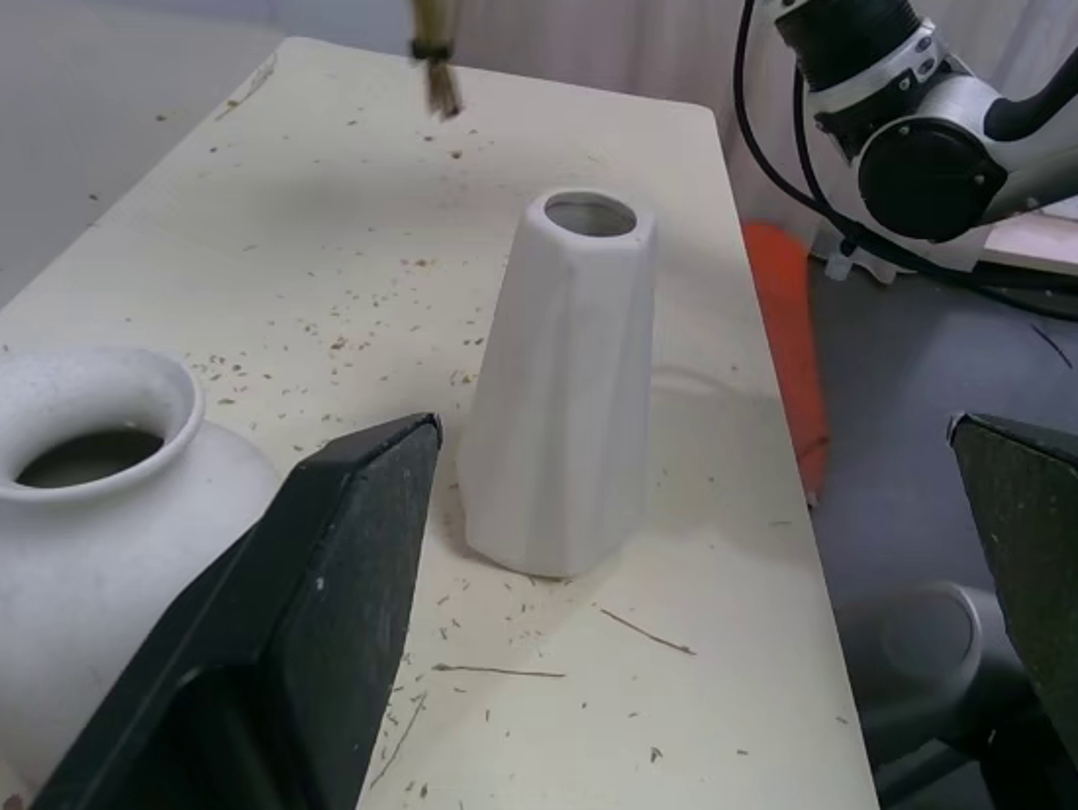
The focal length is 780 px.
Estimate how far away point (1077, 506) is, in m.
0.077
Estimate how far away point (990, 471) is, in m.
0.095
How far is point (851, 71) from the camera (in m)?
0.359
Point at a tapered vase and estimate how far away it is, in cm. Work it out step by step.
Position in the image: (559, 393)
Opposite edges: (478, 377), (649, 385)
Size in the image = √((649 − 478)² + (385 − 377)²) = 171 px
True size ≈ 5.8 cm
Distance from the camera = focal length × true size / size in the image = 780 × 5.8 / 171 = 26.5 cm
